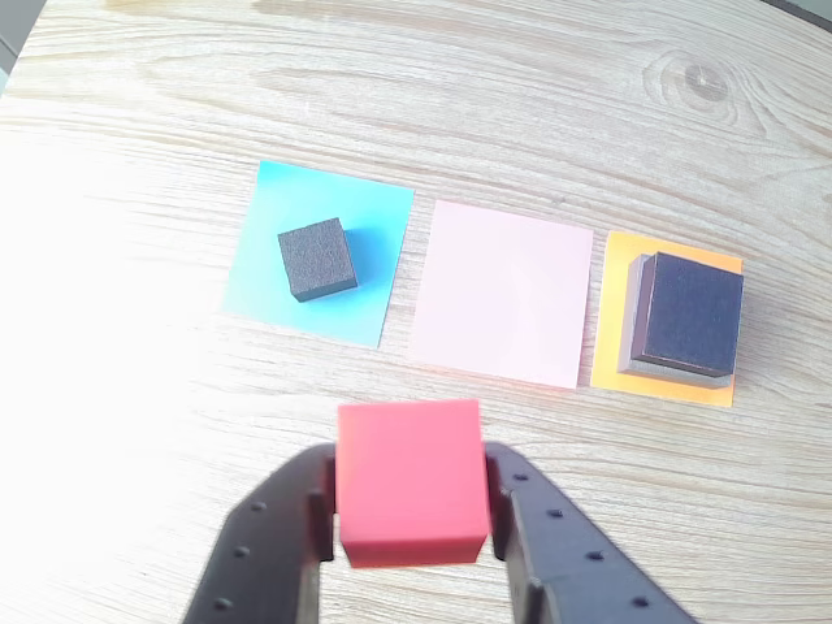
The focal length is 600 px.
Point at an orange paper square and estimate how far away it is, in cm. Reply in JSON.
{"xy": [605, 312], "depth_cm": 35.8}
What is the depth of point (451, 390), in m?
0.349
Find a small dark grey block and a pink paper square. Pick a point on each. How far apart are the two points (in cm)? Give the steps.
Small dark grey block: pixel (317, 258), depth ≈ 34.6 cm
Pink paper square: pixel (501, 293), depth ≈ 36.2 cm
Gap in the image plane ≈ 11.2 cm
Depth gap = 36.2 - 34.6 = 1.6 cm
Total distance = √(gap in the image plane² + depth gap²) = √(11.2² + 1.6²) = 11.3 cm
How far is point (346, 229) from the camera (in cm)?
37.1
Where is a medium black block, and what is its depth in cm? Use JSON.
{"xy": [689, 312], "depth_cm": 30.6}
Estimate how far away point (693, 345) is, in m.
0.302
